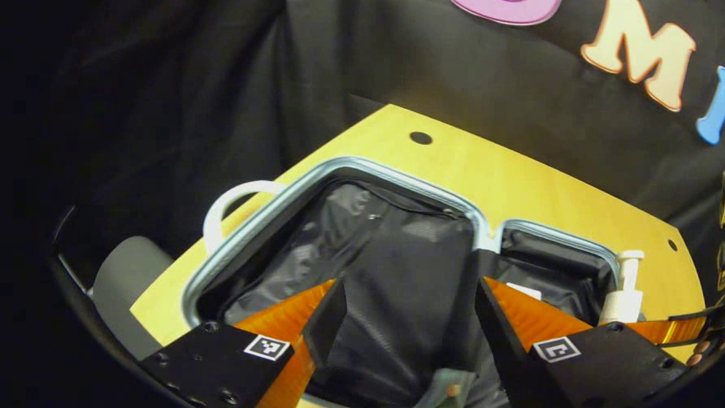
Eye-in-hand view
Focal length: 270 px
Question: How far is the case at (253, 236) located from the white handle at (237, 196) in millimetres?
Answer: 72 mm.

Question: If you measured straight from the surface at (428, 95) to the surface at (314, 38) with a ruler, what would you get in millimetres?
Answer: 397 mm.

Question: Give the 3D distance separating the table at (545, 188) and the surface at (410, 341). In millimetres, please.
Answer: 499 mm.

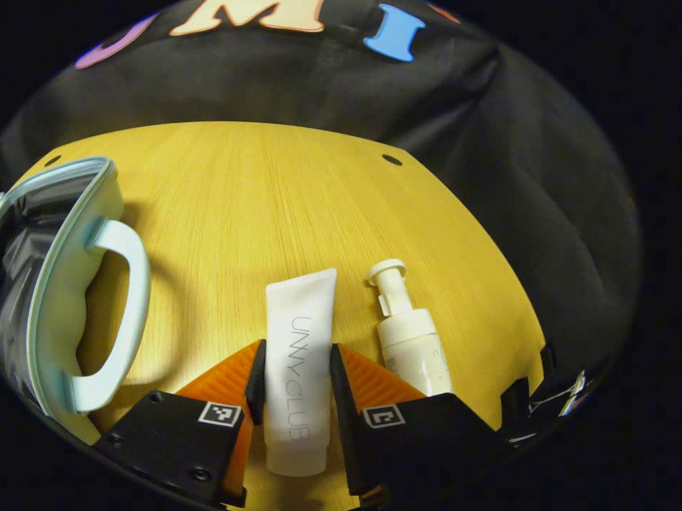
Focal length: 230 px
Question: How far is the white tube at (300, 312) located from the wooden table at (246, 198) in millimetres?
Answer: 179 mm.

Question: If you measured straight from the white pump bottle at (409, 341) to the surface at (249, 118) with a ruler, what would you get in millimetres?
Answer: 595 mm.

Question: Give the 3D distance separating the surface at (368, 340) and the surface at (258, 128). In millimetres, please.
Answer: 513 mm.

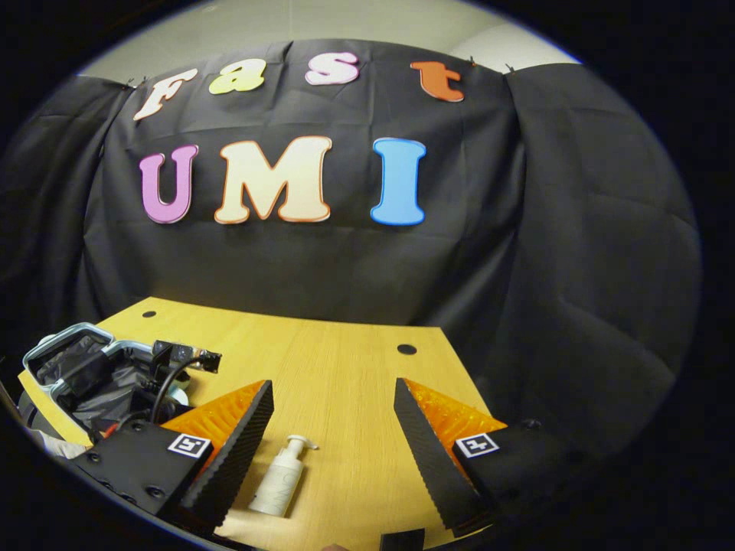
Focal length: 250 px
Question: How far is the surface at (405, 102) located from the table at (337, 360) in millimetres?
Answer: 944 mm.

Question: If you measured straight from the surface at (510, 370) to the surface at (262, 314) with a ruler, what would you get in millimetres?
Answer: 959 mm.

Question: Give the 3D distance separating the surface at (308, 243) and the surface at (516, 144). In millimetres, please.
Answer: 908 mm.

